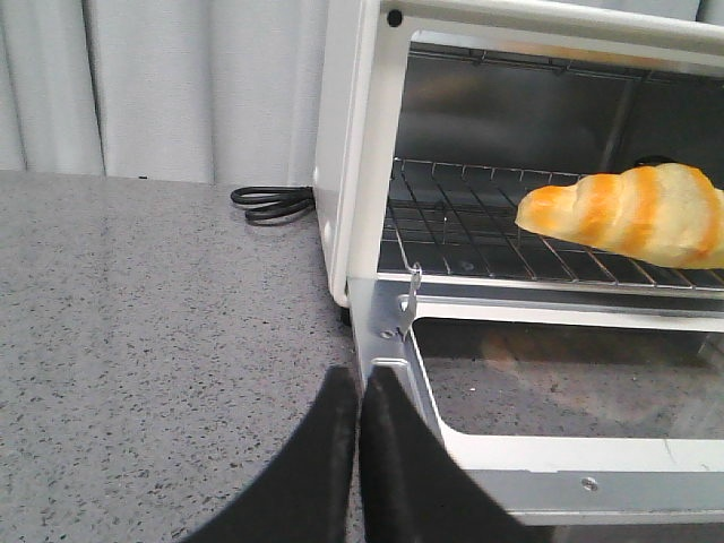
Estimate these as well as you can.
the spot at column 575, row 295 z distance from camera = 35.5 cm.
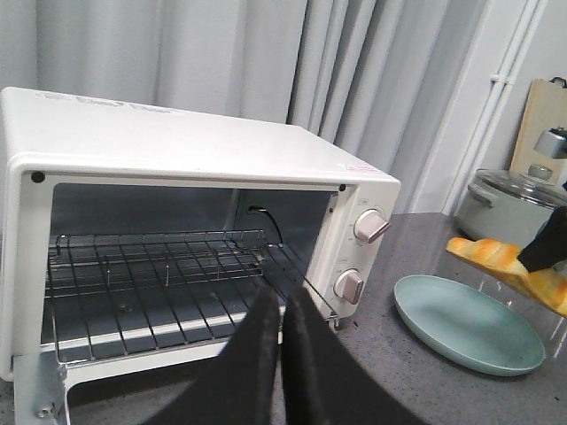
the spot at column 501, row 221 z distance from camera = 92.8 cm.
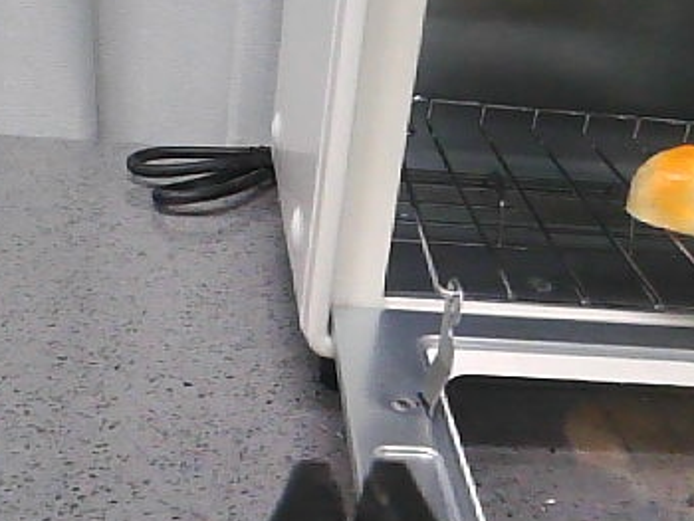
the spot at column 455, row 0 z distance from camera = 52.5 cm.
